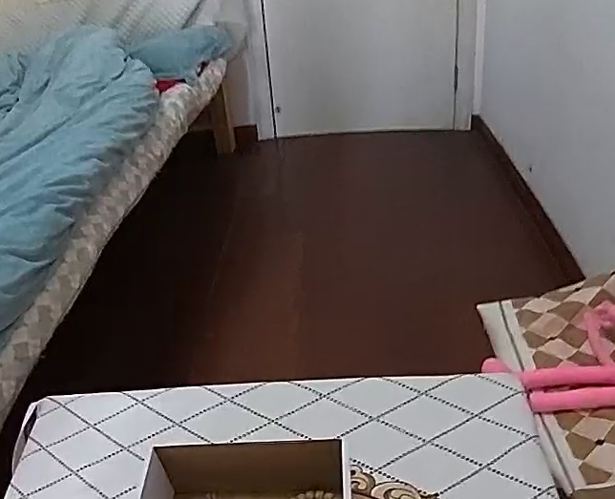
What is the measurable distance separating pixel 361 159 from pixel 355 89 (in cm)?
39.1

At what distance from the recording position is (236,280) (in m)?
1.687

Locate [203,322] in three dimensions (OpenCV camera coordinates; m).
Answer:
(-0.273, 0.184, 1.533)

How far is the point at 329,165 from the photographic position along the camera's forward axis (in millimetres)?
2351

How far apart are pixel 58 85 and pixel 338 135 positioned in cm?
137.5

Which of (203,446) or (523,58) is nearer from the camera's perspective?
(203,446)

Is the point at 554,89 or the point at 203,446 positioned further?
the point at 554,89

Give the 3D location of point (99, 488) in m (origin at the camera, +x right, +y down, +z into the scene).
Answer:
(-0.223, 0.235, 0.551)

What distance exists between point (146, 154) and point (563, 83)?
44.27 inches

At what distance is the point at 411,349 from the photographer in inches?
53.79

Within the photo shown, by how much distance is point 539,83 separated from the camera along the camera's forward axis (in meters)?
1.725

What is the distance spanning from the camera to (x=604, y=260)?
1.316 meters

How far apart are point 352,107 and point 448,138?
1.449ft

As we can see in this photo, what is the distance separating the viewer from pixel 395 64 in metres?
2.485

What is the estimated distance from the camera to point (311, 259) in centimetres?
175.5

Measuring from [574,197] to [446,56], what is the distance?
1.188 metres

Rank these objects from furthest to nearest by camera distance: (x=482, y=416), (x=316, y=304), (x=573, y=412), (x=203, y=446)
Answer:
(x=316, y=304), (x=573, y=412), (x=482, y=416), (x=203, y=446)

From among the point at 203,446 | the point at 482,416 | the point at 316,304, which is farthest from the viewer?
the point at 316,304

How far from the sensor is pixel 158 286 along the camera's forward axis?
1707 millimetres

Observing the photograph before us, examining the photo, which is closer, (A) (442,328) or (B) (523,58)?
(A) (442,328)

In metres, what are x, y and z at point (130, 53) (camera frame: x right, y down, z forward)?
(-0.617, -0.712, 1.935)

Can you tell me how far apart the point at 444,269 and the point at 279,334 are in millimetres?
518

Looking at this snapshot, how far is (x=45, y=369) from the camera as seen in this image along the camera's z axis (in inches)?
56.55
